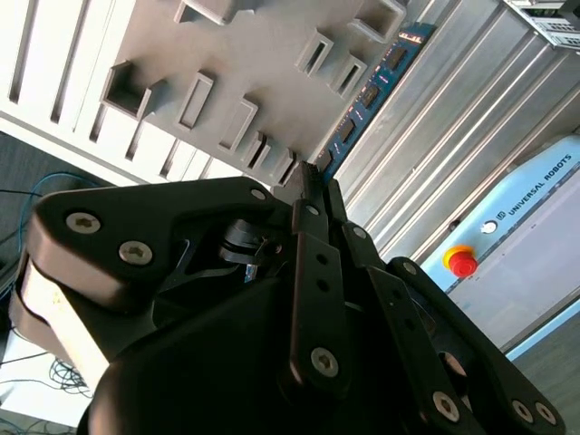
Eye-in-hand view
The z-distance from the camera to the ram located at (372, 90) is 6.0 inches.
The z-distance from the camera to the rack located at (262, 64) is 13.2 inches.
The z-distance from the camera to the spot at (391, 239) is 17.5 inches.
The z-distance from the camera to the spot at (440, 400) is 2.8 inches.
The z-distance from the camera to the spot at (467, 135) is 15.0 inches.
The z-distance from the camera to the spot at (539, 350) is 75.3 inches.
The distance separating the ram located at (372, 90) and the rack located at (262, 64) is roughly 8.4 inches.
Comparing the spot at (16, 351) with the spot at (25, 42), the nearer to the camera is the spot at (25, 42).
